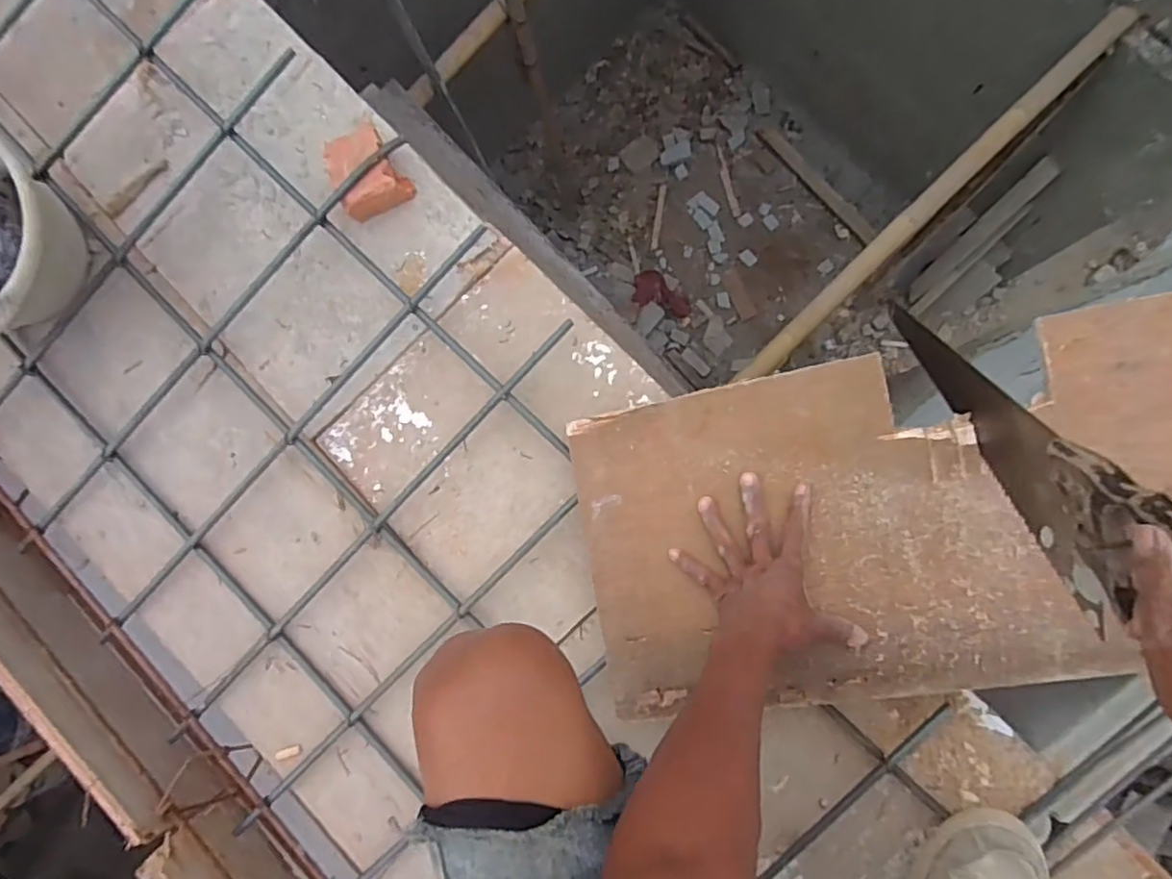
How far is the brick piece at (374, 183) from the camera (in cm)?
73.2
